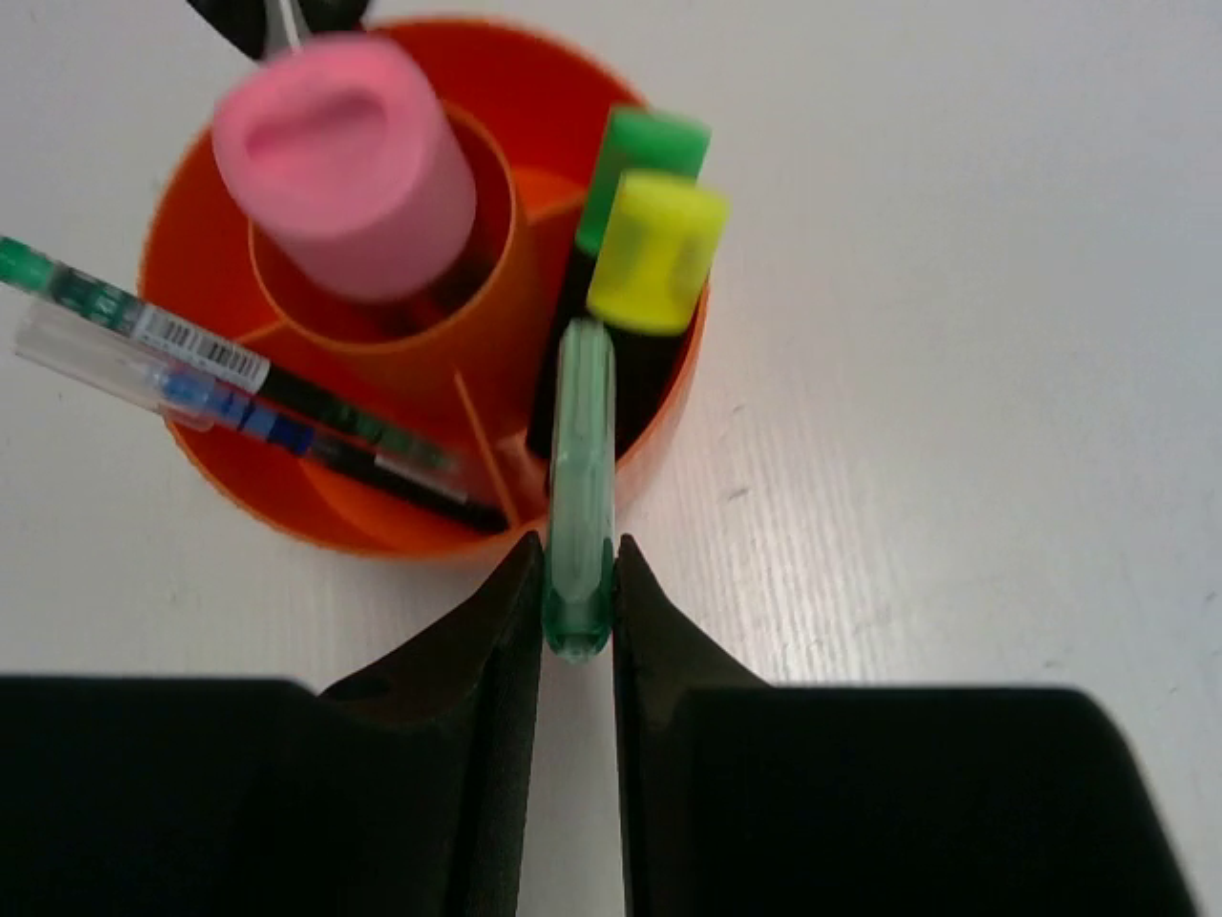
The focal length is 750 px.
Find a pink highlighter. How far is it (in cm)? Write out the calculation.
Location: (337, 153)
Edge pixels: (256, 224), (445, 119)
Apparent size = sqrt((445 - 256)^2 + (224 - 119)^2) = 216 px
Real size: about 3.9 cm
Distance = focal length * real size / apparent size = 750 * 3.9 / 216 = 13.5 cm
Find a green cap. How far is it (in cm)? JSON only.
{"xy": [659, 142], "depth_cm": 17.0}
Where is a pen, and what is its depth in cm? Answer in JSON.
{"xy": [58, 339], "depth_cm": 16.8}
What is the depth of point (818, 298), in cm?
28.1
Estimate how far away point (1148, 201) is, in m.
0.280
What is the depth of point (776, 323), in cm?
28.1
